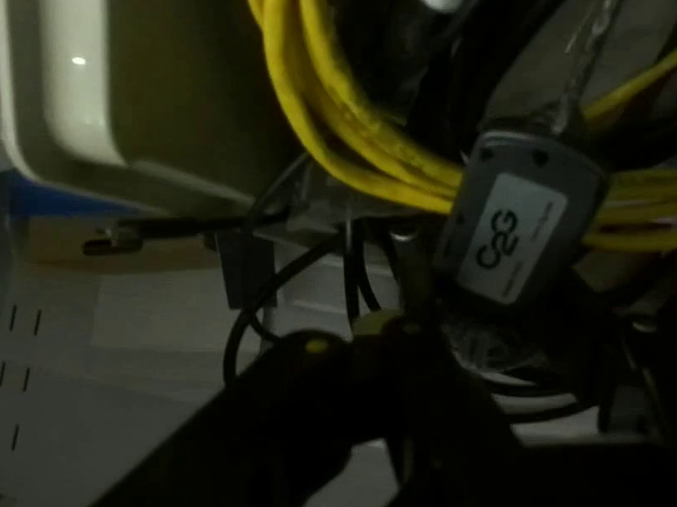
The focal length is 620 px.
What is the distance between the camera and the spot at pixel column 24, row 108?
13.5 cm.
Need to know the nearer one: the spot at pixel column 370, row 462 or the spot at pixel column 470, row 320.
The spot at pixel column 470, row 320.
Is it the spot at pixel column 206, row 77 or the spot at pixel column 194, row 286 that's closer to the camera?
The spot at pixel column 206, row 77.
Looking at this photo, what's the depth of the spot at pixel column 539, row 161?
13.8 cm.
